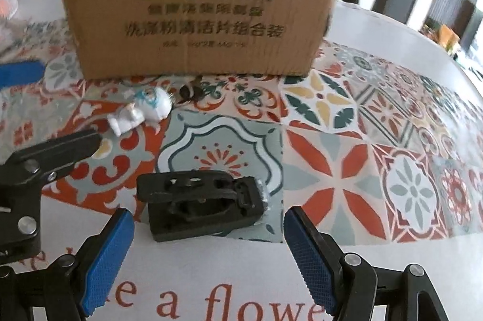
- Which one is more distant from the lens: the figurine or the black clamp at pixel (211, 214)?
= figurine
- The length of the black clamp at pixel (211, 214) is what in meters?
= 0.065
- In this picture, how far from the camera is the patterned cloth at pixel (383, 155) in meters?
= 0.187
